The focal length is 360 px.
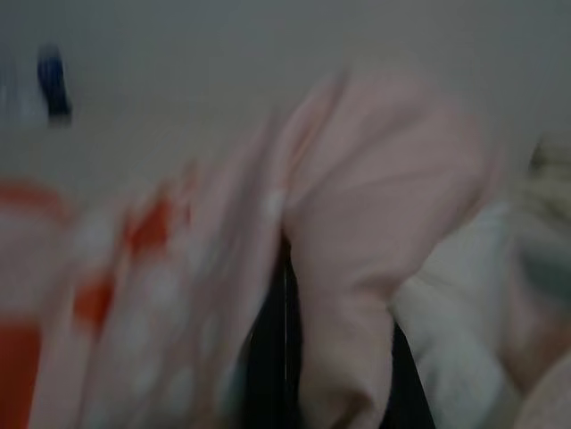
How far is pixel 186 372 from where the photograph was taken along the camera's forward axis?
0.091 meters

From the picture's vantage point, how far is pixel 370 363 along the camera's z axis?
6.3 cm

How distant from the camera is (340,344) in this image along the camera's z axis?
6.6 cm

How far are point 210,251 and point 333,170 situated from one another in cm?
4.9

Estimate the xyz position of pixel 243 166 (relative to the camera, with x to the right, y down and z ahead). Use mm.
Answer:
(-17, -19, 143)

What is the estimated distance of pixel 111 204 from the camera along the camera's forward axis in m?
0.157

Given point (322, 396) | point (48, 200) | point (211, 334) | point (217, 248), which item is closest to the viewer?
point (322, 396)

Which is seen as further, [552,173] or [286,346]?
[552,173]

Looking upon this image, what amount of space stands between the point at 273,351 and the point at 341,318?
0.014 m

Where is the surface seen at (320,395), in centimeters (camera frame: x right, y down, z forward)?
(0.6, 3.2, 6.5)

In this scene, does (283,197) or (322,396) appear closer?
(322,396)

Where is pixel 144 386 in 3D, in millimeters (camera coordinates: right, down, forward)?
(-37, 45, 96)

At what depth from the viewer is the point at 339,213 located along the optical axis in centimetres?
9.1

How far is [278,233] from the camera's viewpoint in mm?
102

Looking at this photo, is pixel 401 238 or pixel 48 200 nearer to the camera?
pixel 401 238

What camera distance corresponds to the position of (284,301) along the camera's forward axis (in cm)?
7.3

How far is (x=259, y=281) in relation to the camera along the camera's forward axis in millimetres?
90

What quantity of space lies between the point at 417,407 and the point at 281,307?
29 millimetres

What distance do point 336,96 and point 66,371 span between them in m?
0.131

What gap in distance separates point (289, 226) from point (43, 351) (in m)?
0.081

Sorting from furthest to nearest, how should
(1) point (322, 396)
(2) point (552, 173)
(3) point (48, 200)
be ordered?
(2) point (552, 173) > (3) point (48, 200) > (1) point (322, 396)

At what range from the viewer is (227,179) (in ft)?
0.481

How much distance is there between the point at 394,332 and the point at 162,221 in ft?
0.338
